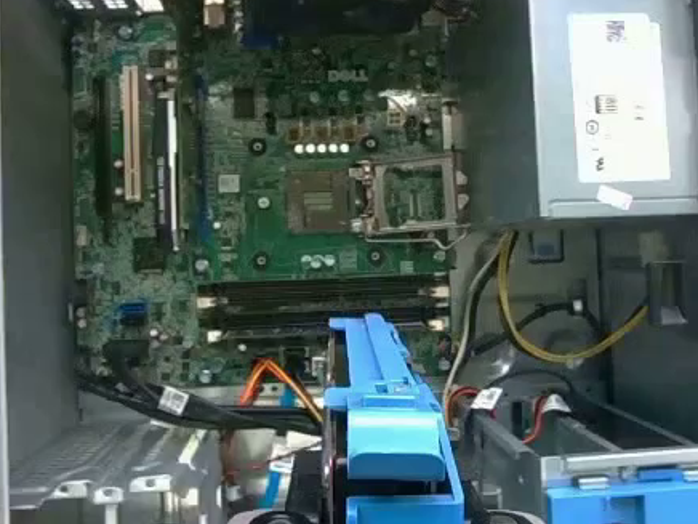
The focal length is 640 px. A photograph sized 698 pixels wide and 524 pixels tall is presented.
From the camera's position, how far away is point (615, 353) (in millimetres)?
421

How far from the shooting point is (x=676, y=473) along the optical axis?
0.933ft

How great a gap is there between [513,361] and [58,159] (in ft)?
1.059

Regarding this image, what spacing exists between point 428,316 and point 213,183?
16.5 centimetres

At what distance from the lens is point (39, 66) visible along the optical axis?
13.94 inches

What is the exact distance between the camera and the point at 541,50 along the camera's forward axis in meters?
0.288

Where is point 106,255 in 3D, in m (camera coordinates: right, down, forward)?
(-0.157, -0.004, 0.408)

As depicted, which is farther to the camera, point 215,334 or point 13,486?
point 215,334

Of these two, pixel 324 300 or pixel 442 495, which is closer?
pixel 442 495

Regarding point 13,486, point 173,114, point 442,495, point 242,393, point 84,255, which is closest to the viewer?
point 442,495

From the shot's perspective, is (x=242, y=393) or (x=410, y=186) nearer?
(x=242, y=393)

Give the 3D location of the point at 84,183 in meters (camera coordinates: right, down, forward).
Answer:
(-0.172, -0.051, 0.408)

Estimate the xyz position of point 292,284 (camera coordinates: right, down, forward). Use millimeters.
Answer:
(-37, 14, 412)

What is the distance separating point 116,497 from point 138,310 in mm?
154

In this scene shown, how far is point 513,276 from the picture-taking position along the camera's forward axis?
441mm

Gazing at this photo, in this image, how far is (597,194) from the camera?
0.948 ft

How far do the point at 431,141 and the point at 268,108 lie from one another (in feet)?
0.366

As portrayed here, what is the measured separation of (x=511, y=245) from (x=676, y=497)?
0.598 ft

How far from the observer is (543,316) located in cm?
44.2

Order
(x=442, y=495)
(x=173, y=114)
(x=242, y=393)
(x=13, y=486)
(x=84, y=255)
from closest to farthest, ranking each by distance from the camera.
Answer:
(x=442, y=495) → (x=13, y=486) → (x=173, y=114) → (x=242, y=393) → (x=84, y=255)

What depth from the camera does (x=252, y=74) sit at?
1.372 ft

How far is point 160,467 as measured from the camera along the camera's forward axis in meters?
0.302

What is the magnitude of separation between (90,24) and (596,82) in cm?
31.7
